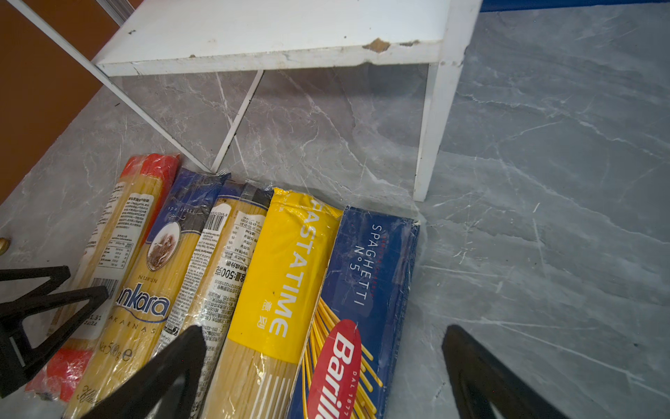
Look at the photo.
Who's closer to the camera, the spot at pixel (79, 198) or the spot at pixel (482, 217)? Looks like the spot at pixel (482, 217).
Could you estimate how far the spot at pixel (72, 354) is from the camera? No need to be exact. Its depth is about 248 millimeters.
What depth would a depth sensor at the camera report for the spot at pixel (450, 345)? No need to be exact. 92 millimeters from the camera.
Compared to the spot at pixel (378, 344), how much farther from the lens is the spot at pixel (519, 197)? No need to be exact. Estimated 53 millimeters.
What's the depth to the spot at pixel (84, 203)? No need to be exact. 387 millimeters or so.
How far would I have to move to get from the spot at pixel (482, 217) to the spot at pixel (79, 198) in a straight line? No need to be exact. About 595 millimeters apart.
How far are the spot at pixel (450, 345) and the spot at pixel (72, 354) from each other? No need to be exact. Approximately 367 millimeters.
